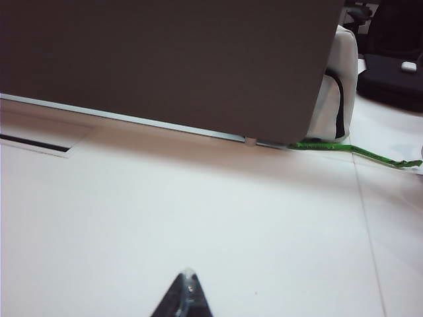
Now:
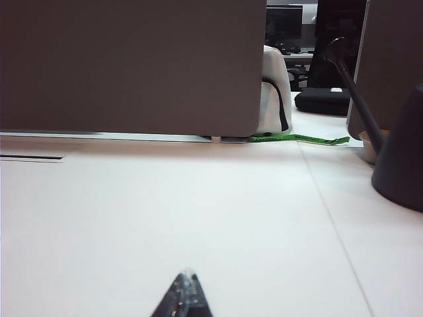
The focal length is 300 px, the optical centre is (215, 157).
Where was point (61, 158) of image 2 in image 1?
[67, 149]
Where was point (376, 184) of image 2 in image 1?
out of view
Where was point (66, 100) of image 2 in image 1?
[77, 72]
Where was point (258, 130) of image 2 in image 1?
[305, 136]
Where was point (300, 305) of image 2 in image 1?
out of view
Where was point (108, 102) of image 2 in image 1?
[126, 81]
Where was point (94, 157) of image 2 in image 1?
[105, 153]
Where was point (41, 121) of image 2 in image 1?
[51, 92]
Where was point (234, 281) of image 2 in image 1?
out of view
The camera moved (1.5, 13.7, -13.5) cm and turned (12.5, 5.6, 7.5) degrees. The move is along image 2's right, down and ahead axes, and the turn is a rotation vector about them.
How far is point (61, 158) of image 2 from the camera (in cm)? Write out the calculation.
In image 1: (67, 149)
Lens distortion: small
Corrected for the turn = (67, 149) rotated by (-12.5, -5.6, -7.5) degrees = (29, 240)
Shift in y = 240 - 158 = 82 px
Pixels from centre = 240 - 157 = 83 px
Depth = (focal length * move down - pixels from centre * move ahead) / shift = (300 * 13.7 - 83 * (-13.5)) / 82 = (4110 - (-1120.5)) / 82 = 5230.5 / 82 = 63.8 cm
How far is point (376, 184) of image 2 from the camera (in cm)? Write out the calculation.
In image 1: out of view, so can't triangulate
Estimated depth ≈ 52.3 cm
